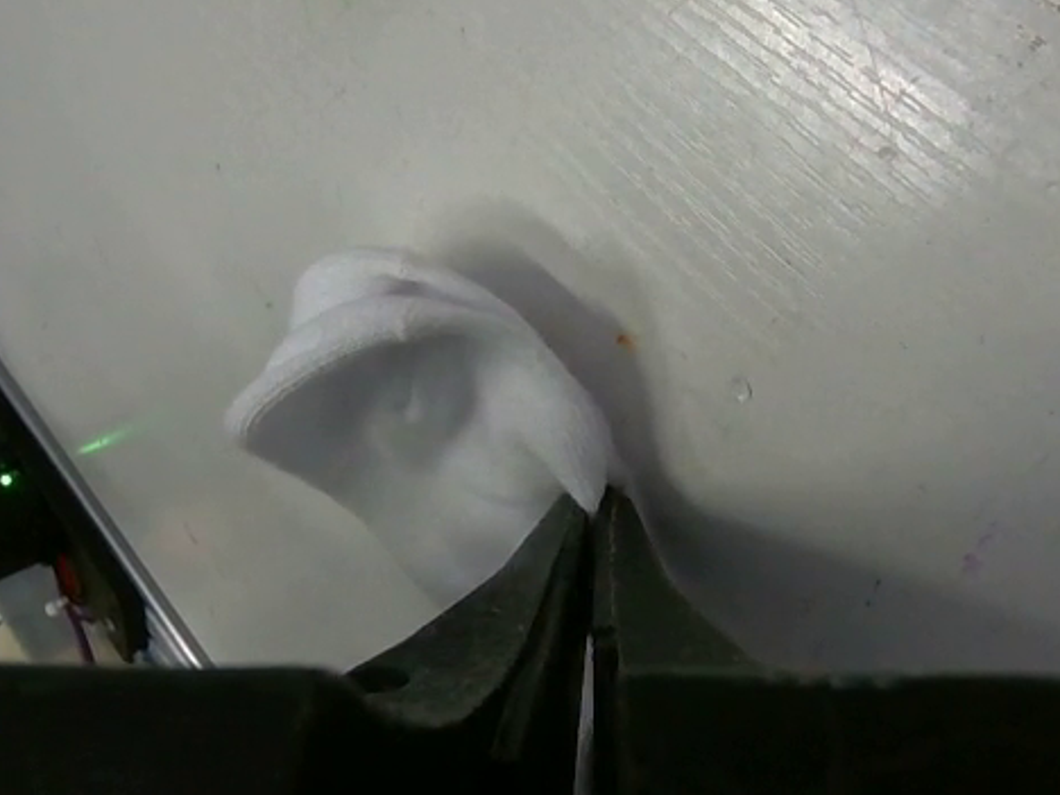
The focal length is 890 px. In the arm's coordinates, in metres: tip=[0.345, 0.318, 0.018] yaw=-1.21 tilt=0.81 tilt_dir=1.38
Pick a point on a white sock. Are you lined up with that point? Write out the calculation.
White sock: pixel (411, 395)
Going straight down, the gripper lands at: (615, 501)
Offset right in the picture ≈ -0.033 m
Offset up in the picture ≈ 0.015 m
Picture right, in the arm's axes = (cos(yaw), sin(yaw)) = (cos(-1.21), sin(-1.21)) = (0.353, -0.936)
Picture up, in the arm's axes = (-sin(yaw), cos(yaw)) = (0.936, 0.353)
Move = offset right × picture right + offset up × picture up = -0.033 × (0.353, -0.936) + 0.015 × (0.936, 0.353) = (0.002, 0.036) m
New position = tip + move = (0.345, 0.318) + (0.002, 0.036) = (0.347, 0.354) m
Length of the move = √(0.002² + 0.036²) = 0.036 m
Lined up (within 0.02 m)? 0.036 ≥ 0.02, so no
